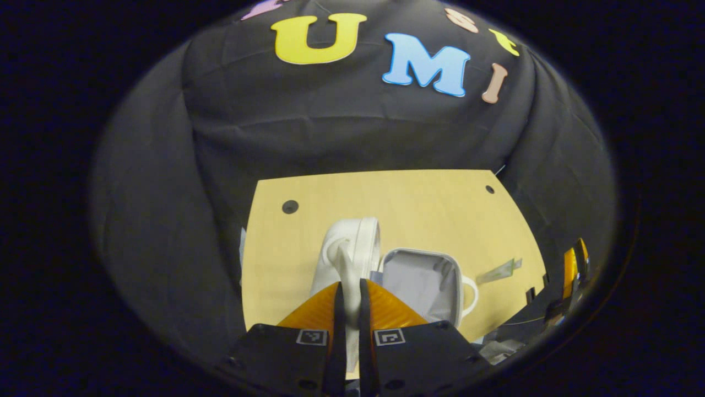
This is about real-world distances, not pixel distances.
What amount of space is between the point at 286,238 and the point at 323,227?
130mm

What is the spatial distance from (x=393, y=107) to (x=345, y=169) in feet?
1.530

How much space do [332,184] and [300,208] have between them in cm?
16.9

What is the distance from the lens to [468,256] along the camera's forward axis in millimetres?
525

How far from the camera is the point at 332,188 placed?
67.7 cm

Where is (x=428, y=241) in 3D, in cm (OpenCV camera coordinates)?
(26.4, 15.3, 56.2)

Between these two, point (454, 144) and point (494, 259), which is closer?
point (494, 259)

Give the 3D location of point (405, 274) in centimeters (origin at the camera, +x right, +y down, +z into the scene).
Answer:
(14.9, 23.2, 44.6)

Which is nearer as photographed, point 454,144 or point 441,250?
point 441,250

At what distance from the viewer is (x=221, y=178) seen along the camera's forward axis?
2.957 feet

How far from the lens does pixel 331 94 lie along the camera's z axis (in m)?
0.610

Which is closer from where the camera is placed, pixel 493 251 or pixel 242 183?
pixel 493 251

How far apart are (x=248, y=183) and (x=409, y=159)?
1.011 meters

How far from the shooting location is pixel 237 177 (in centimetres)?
92.6

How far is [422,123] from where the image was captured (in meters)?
0.762

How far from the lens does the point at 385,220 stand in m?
0.604

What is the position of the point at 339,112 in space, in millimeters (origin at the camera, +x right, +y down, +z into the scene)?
(-58, -456, 694)

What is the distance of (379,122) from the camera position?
75.1 cm

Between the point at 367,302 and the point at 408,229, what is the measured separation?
52.7cm

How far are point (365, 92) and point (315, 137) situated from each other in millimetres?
341

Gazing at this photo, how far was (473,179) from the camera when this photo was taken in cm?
80.8
